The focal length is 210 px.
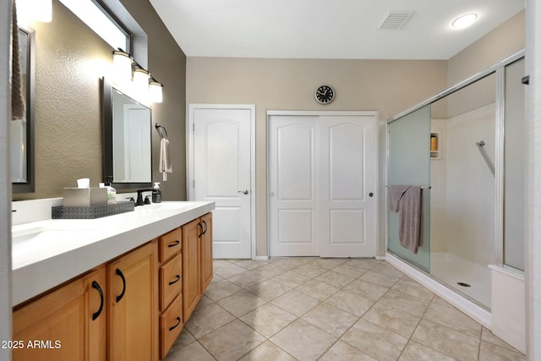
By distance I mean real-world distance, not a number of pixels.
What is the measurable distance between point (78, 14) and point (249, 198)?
2205mm

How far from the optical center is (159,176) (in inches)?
84.7

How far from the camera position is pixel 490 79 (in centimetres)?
233

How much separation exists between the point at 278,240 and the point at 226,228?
0.72m

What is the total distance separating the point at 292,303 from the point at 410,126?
2315 mm

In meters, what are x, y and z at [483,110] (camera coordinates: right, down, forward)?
(2.30, -0.76, 2.32)

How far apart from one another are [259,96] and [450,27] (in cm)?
219

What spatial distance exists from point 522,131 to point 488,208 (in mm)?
1293

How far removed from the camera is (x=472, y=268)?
237 cm

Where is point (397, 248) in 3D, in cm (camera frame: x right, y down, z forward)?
(159, 85, 269)

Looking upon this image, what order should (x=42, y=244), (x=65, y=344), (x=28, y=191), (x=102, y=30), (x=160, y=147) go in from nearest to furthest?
(x=65, y=344), (x=42, y=244), (x=28, y=191), (x=102, y=30), (x=160, y=147)

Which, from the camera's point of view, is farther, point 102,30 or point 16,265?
point 102,30

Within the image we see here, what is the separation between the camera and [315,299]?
190 cm

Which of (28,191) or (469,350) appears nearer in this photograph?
(28,191)

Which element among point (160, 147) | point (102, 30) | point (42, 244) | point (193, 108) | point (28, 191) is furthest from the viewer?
point (193, 108)

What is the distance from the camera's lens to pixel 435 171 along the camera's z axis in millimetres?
2814

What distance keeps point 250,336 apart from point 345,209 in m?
2.01

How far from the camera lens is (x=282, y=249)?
9.71 ft

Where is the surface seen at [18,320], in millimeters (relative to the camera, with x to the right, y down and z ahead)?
(-542, 301, 461)

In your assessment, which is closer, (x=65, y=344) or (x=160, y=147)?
(x=65, y=344)

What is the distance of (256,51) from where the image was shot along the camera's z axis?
2732mm

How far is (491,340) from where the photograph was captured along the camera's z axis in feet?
4.63

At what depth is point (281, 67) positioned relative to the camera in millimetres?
2867
